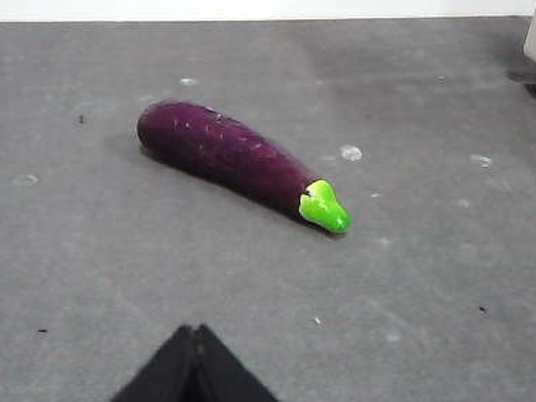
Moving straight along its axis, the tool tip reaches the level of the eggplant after 29.7 cm.
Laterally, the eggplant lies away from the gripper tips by 0.5 cm right.
